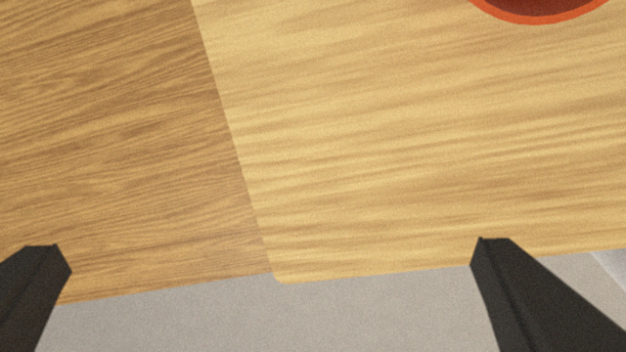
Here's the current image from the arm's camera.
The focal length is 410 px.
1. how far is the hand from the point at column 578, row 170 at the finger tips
about 244 millimetres
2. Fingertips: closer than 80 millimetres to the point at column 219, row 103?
no
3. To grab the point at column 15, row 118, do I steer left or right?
left
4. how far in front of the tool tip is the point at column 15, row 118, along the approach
about 198 millimetres
